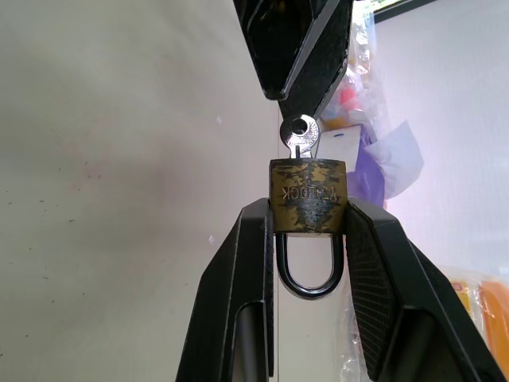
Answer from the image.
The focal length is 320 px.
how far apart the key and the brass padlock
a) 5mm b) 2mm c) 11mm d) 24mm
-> d
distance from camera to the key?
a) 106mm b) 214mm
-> a
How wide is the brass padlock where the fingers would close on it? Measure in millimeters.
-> 23mm
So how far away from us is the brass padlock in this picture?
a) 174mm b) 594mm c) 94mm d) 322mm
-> c
